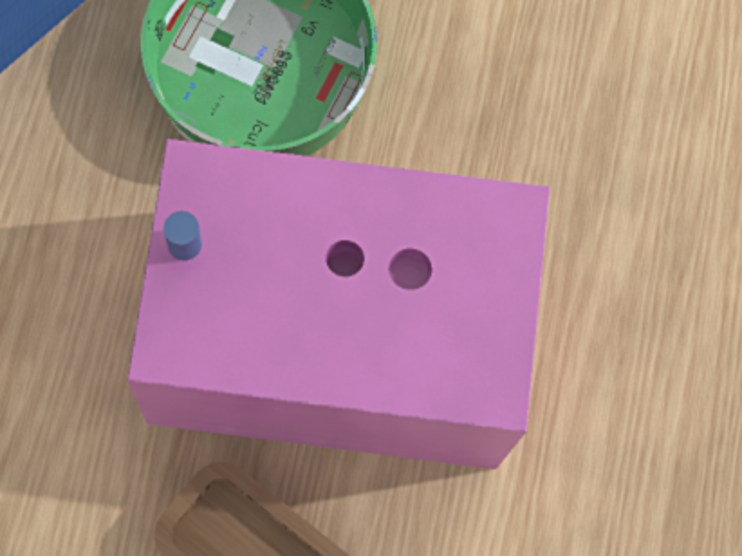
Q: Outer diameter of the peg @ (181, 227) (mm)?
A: 13
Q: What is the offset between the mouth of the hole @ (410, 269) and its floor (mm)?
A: 9
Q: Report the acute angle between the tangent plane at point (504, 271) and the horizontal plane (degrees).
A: 0
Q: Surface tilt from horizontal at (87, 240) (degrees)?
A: 0
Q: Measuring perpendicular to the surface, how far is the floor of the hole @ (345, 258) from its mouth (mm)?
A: 15
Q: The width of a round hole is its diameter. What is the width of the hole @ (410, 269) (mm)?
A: 16
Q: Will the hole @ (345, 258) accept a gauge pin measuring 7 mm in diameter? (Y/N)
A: Y
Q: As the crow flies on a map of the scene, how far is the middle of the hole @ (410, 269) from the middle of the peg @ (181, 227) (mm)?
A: 83
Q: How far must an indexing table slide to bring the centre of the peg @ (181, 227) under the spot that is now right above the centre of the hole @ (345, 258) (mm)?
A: 59
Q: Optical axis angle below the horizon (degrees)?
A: 71
